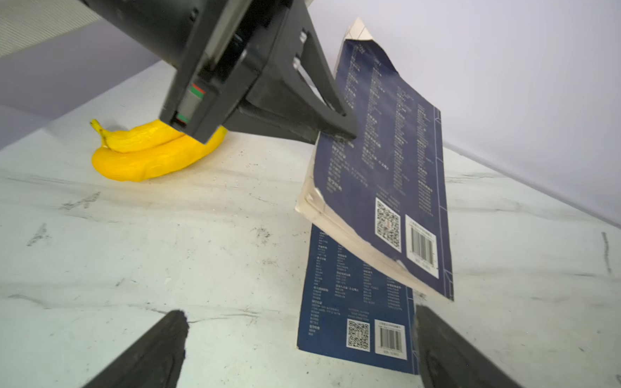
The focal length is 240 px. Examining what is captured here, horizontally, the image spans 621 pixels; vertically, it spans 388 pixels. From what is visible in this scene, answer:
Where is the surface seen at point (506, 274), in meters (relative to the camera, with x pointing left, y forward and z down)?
(-0.256, 0.331, 0.098)

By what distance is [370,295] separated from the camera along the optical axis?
0.924ft

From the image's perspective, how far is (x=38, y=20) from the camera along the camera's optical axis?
244 millimetres

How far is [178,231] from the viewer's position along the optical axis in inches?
11.90

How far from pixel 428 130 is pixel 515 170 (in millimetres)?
334

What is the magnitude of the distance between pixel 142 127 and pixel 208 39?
0.287 meters

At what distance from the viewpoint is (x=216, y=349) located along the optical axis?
0.803 feet

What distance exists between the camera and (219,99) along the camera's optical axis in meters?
0.106

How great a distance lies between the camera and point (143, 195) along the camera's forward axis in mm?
321

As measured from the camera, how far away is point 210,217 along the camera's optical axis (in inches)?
12.50

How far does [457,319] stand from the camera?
0.294 m

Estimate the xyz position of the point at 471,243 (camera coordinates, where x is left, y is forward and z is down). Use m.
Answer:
(-0.223, 0.348, 0.064)

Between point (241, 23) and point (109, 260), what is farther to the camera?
point (109, 260)

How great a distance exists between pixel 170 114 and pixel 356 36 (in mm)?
166

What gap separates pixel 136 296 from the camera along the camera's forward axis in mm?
258

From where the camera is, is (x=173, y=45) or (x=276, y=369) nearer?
(x=173, y=45)

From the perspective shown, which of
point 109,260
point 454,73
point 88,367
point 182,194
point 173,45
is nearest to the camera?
point 173,45

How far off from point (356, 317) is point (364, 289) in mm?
30

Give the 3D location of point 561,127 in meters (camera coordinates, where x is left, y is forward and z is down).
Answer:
(-0.372, 0.373, -0.093)

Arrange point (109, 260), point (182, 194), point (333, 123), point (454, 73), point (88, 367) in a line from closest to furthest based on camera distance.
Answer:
point (333, 123) → point (88, 367) → point (109, 260) → point (182, 194) → point (454, 73)

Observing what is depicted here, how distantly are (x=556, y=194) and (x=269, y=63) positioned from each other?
566mm

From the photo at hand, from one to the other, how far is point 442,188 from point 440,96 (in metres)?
0.286

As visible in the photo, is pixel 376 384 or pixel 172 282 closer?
pixel 376 384
